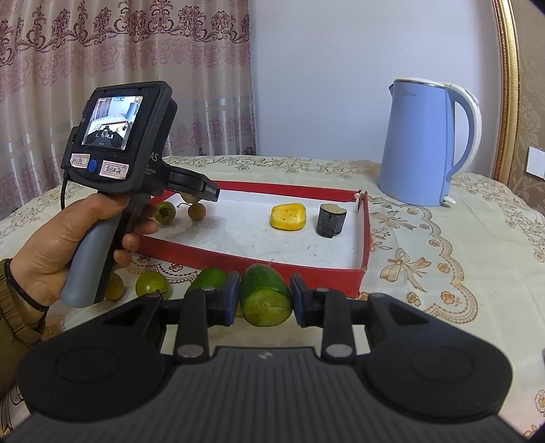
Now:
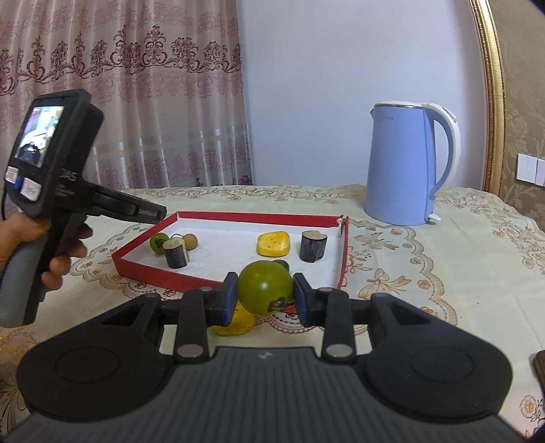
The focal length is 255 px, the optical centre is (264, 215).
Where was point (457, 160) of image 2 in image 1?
[477, 144]
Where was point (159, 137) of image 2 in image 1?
hidden
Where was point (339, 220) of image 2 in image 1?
[357, 195]
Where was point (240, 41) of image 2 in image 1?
[249, 11]
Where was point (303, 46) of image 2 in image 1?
[315, 19]
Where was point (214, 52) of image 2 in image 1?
[222, 22]
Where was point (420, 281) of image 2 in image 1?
[440, 264]
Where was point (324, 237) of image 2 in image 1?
[344, 211]
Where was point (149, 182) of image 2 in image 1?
hidden
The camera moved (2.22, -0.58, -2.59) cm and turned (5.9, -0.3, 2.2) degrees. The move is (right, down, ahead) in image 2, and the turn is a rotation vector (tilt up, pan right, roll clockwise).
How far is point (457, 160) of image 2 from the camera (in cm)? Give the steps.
Match in image 1: (477, 144)
Lens distortion: too large to triangulate
Depth ≈ 33.7 cm
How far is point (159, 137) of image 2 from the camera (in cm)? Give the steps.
Match in image 1: hidden, so can't triangulate
Depth ≈ 105.7 cm
